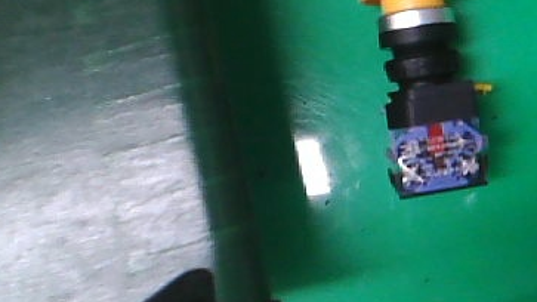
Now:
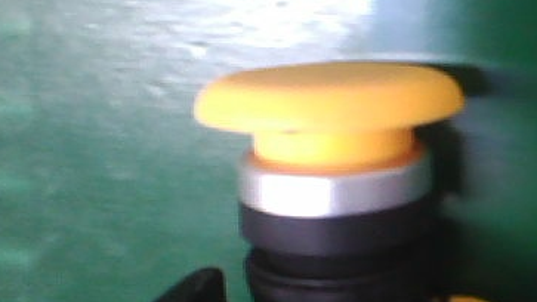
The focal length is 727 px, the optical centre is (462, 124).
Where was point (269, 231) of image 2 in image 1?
moved
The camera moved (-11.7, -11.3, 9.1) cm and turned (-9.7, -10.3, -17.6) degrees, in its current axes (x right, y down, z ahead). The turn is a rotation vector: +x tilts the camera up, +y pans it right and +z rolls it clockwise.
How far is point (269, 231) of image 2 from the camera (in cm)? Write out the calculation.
In image 1: it moved, so can't triangulate
Estimated depth ~ 10.4 cm
